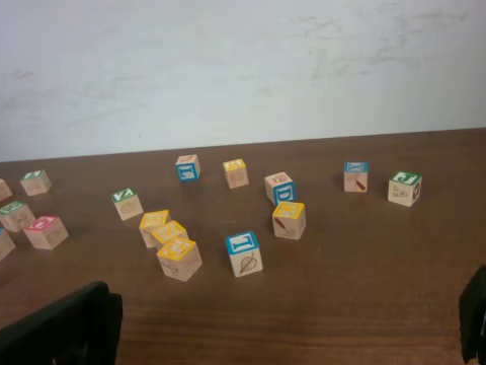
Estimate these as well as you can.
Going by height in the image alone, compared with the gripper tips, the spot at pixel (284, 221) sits higher.
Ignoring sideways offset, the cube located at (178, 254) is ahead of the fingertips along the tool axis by 20.1cm.
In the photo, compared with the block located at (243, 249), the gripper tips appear lower.
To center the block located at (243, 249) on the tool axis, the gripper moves 3.1cm to the left and 12.8cm down.
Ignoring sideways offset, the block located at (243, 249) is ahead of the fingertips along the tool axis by 19.9cm.
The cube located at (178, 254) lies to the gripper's left.
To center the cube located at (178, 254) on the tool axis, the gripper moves 9.8cm to the left and 13.6cm down.
